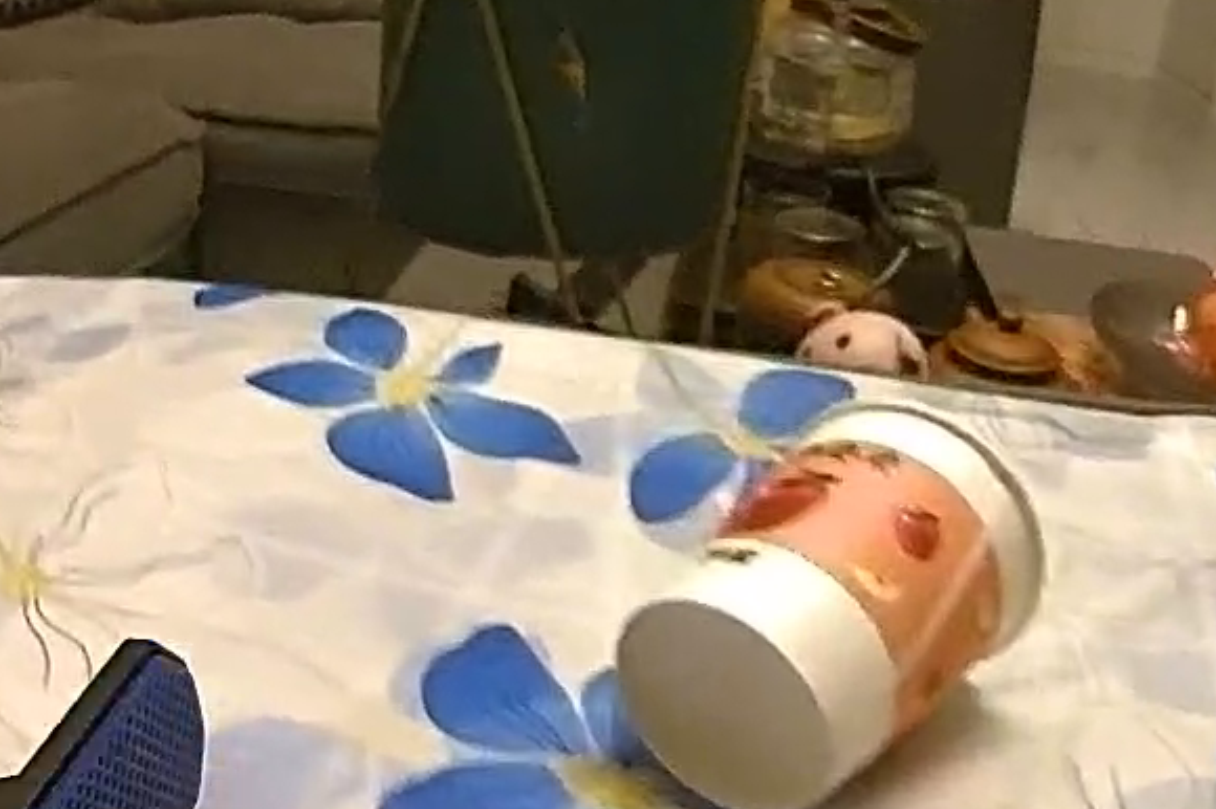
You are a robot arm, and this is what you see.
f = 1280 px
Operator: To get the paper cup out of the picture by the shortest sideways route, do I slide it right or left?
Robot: Right
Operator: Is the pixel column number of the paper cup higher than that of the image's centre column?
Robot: Yes
